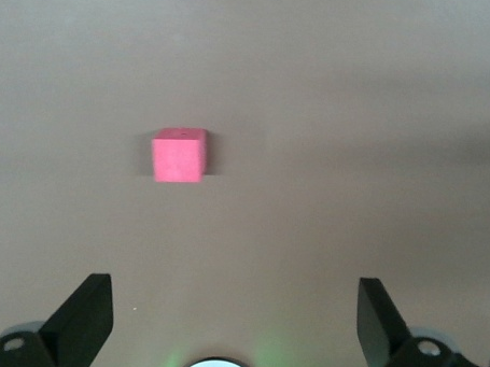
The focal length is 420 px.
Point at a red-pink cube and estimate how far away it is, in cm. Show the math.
Position in the image: (178, 146)
Edges: (179, 128), (179, 181)
Apparent size = 181 − 128 = 53 px
Real size ≈ 7.3 cm
Distance from the camera = focal length × real size / apparent size = 420 × 7.3 / 53 = 57.8 cm
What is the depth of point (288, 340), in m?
0.695
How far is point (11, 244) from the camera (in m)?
0.641
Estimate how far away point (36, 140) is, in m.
0.597
